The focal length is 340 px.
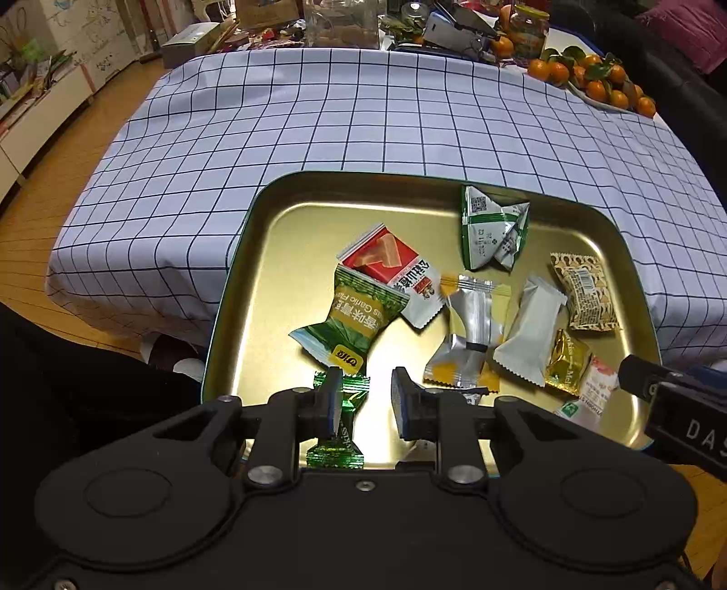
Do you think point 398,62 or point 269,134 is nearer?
point 269,134

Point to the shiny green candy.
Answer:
(347, 440)

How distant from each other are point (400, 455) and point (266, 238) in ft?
0.609

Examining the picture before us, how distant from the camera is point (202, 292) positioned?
0.916 feet

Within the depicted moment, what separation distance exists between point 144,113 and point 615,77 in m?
0.790

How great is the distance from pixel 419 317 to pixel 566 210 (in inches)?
6.57

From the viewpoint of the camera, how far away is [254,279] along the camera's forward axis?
0.239m

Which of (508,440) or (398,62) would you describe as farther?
(398,62)

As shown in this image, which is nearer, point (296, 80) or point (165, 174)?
point (165, 174)

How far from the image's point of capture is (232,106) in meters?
0.406

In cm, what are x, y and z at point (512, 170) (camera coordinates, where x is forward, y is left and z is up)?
(31.7, -15.3, 13.2)

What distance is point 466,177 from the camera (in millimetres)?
312

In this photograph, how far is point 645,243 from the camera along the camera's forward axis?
26.6 cm

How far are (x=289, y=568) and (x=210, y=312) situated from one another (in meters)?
0.295

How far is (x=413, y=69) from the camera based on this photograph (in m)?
0.401

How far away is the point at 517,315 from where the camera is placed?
22.2cm

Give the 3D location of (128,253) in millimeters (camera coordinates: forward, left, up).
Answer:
(276, 239, 42)

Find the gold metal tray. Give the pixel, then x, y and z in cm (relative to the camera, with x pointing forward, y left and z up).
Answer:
[273, 282], at (24.1, 6.8, 1.0)

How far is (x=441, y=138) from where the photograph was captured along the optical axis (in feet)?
1.129
